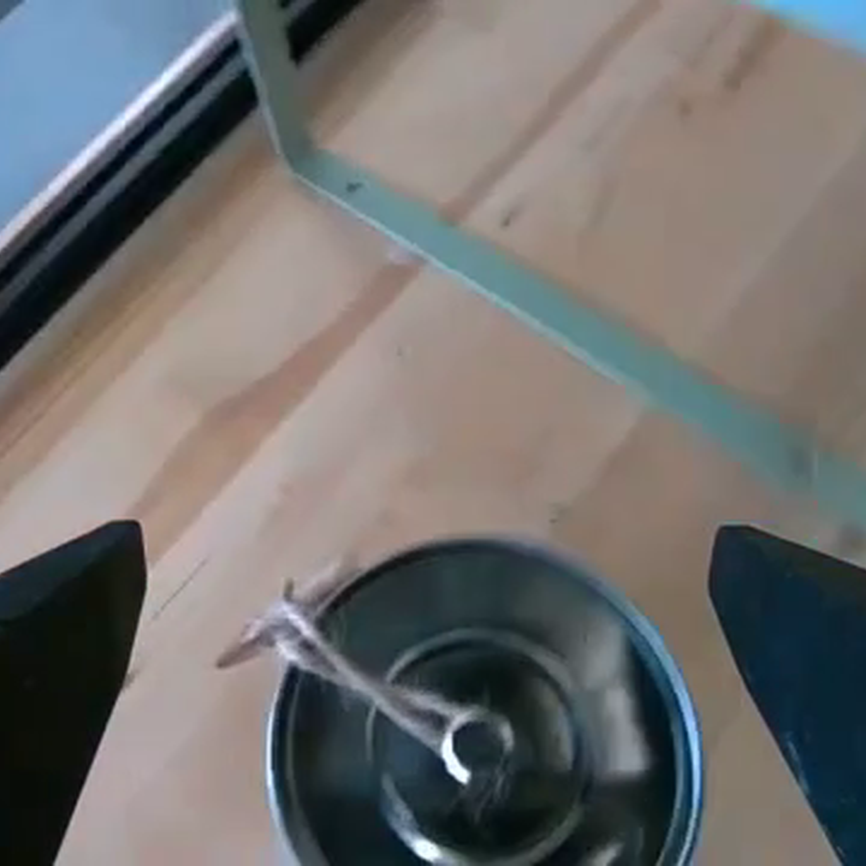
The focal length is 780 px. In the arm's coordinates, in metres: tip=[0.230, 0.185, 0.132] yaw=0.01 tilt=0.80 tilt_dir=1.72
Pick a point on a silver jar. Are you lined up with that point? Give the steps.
Silver jar: pixel (482, 718)
Where the gripper would land, going straight down: (446, 634)
Offset right in the picture ≈ 0.006 m
Offset up in the picture ≈ -0.015 m
Picture right, in the arm's axes = (cos(yaw), sin(yaw)) = (cos(0.01), sin(0.01)) = (1.000, 0.010)
Picture up, in the arm's axes = (-sin(yaw), cos(yaw)) = (-0.010, 1.000)
Move = offset right × picture right + offset up × picture up = 0.006 × (1.000, 0.010) + (-0.015) × (-0.010, 1.000) = (0.006, -0.015) m
New position = tip + move = (0.230, 0.185) + (0.006, -0.015) = (0.236, 0.170) m
Distance to move = √(0.006² + (-0.015)²) = 0.016 m
Lined up (within 0.02 m)? 0.016 < 0.02, so yes
